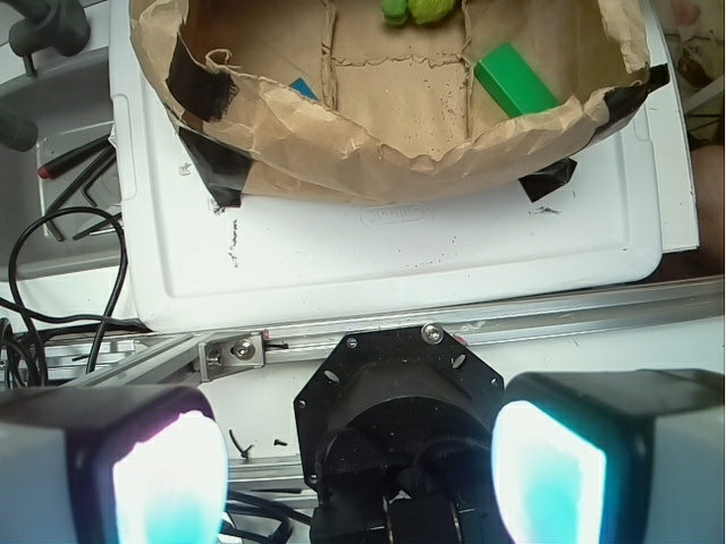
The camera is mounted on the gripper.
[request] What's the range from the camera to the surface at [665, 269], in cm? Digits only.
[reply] 26.5
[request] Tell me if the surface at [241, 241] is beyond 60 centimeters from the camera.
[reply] no
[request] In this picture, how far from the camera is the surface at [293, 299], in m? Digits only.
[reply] 0.276
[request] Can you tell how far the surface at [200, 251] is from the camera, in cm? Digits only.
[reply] 28.4
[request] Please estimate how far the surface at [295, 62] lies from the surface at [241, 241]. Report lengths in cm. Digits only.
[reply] 14.5
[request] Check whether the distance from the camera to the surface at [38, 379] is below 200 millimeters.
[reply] no
